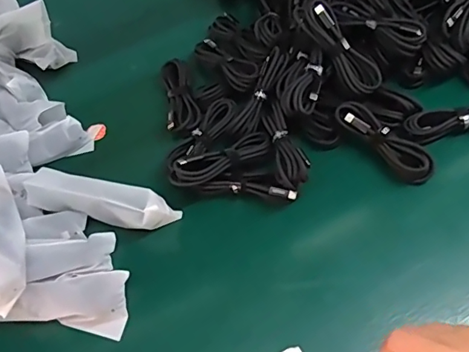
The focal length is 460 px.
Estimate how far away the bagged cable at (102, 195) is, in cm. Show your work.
Endpoints: (22, 183), (182, 215)
Actual span ~ 16.5 cm
Apparent span = sqrt((182 - 22)**2 + (215 - 183)**2) = 163 px
Distance from the camera = focal length * actual span / apparent span = 460 * 16.5 / 163 = 46.6 cm
